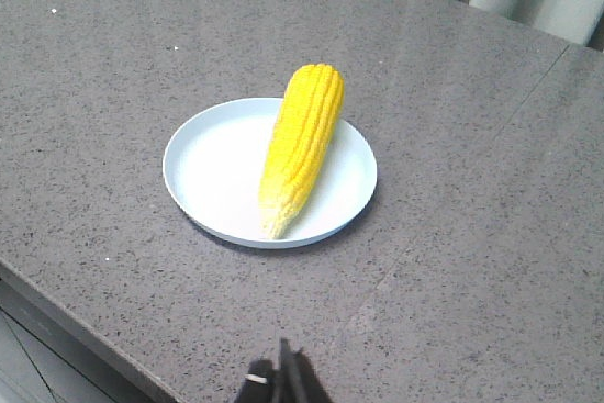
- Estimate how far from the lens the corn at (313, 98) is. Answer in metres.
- 0.46 metres from the camera.
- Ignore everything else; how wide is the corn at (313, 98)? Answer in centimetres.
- Approximately 5 centimetres.
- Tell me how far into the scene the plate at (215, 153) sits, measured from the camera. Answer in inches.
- Roughly 20 inches.
